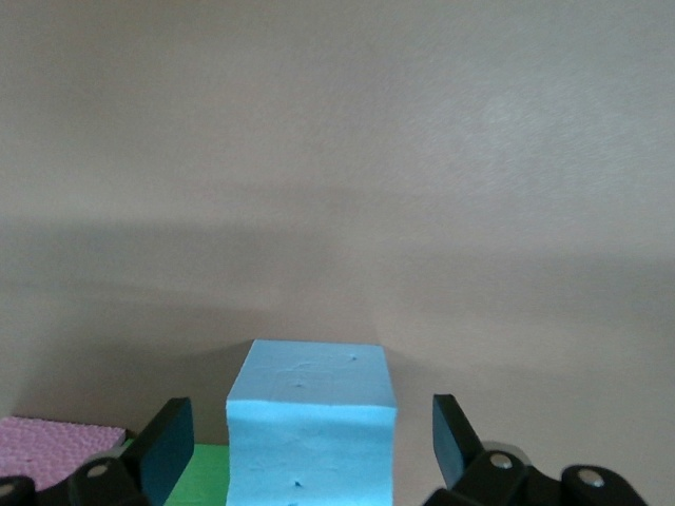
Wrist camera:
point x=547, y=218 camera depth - 18.8 cm
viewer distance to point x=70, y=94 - 17.6 cm
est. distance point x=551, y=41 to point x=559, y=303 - 11.9 cm
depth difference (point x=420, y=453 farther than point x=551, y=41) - 3.1 cm
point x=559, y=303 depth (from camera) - 19.5 cm
